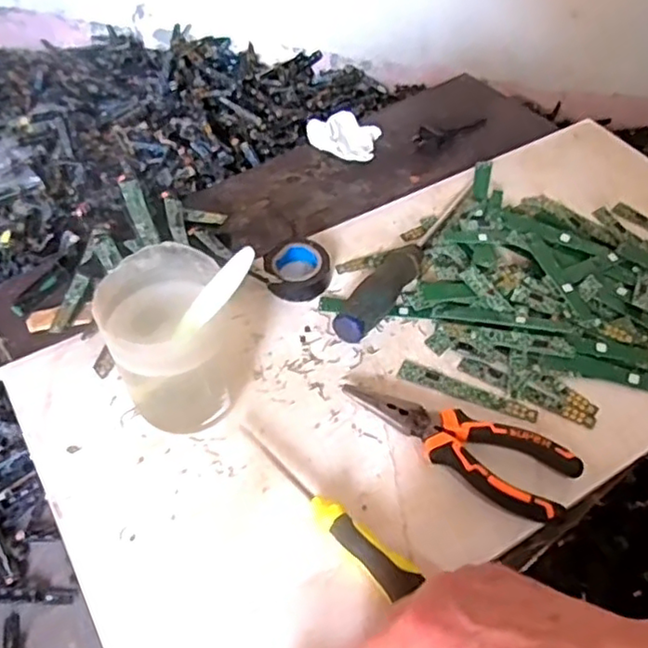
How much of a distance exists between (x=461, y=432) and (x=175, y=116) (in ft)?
3.406

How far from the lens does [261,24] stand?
1.311 meters

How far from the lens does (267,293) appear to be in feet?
1.651

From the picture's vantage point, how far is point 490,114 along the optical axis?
67.1cm

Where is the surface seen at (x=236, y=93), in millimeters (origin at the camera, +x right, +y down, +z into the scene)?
(-174, -460, 1309)

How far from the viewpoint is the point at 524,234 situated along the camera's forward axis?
20.67 inches

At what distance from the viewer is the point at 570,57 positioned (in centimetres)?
116.4

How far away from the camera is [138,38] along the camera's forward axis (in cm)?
136.5

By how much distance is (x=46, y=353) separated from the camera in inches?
18.78

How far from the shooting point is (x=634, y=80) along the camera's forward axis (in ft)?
3.799

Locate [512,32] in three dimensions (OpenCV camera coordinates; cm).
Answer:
(33.7, -52.0, 115.8)

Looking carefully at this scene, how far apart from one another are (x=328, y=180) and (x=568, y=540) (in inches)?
21.38

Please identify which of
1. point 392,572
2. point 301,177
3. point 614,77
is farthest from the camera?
point 614,77

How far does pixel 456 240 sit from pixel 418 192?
0.275ft

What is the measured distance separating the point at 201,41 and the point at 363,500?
1.225 m

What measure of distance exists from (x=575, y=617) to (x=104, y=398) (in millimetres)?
321

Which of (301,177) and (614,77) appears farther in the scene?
(614,77)

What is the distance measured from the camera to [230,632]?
35.5 centimetres

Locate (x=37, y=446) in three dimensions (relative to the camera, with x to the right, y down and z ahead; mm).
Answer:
(-184, 79, 419)

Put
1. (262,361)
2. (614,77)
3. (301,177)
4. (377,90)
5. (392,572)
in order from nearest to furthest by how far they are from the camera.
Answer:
(392,572)
(262,361)
(301,177)
(614,77)
(377,90)

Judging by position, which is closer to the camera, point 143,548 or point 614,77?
point 143,548

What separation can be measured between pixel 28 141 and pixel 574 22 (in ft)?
3.362

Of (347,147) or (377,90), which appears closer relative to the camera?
(347,147)
